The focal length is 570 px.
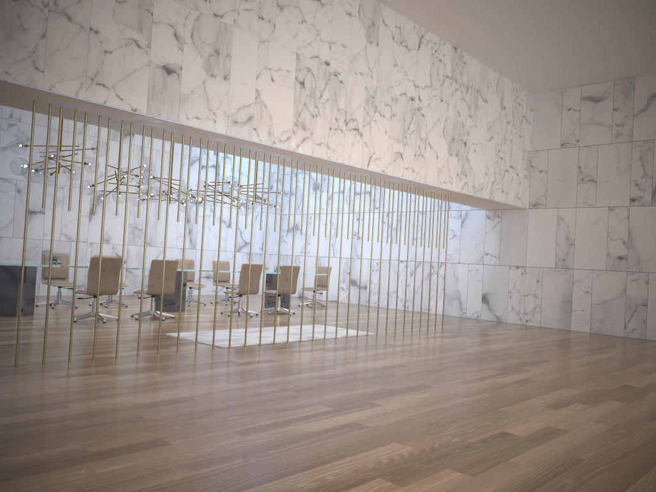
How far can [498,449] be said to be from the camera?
3.57 meters

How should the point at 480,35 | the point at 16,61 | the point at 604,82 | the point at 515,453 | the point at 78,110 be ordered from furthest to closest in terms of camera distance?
the point at 604,82, the point at 480,35, the point at 78,110, the point at 16,61, the point at 515,453

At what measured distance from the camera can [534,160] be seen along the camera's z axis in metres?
12.3

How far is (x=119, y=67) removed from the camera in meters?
5.56

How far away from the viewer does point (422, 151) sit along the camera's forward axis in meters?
9.34

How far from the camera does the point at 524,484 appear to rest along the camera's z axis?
301cm

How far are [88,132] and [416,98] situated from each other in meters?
8.20

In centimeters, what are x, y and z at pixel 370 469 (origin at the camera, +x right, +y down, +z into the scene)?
(23, 122, 310)

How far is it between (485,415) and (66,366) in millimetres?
3796

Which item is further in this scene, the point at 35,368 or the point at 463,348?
the point at 463,348

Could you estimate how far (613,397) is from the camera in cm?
532

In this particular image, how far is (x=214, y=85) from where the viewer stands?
6366 mm

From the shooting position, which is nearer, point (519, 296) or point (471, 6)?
point (471, 6)

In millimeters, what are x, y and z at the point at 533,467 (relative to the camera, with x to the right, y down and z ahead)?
(1185, 1276, 3288)

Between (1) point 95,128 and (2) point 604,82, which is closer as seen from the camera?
(2) point 604,82

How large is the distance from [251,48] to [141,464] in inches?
201

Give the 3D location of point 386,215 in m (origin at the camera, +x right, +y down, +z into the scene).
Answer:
(1.54, -0.81, 14.95)

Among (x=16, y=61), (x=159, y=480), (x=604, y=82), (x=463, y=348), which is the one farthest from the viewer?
(x=604, y=82)

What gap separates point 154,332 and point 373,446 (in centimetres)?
514

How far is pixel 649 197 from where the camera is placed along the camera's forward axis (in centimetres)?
1071

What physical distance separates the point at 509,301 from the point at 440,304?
1746mm

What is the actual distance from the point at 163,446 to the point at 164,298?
25.6ft

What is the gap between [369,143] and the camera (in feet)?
27.4
